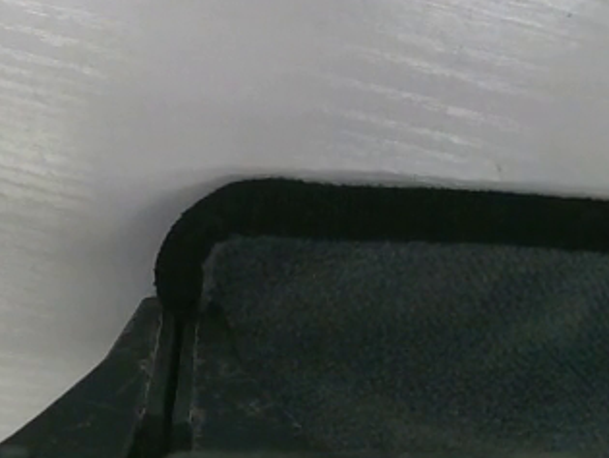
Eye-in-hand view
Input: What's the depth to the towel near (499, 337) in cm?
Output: Around 15.8 cm.
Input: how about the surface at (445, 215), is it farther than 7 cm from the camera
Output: yes
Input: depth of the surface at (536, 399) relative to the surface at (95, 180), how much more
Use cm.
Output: 2.9 cm, approximately.
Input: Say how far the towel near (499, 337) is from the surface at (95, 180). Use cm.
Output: 8.6 cm
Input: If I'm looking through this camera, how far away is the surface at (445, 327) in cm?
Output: 15.5 cm from the camera.
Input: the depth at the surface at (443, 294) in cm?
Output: Around 15.3 cm.
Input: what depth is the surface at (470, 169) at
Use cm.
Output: 14.4 cm.
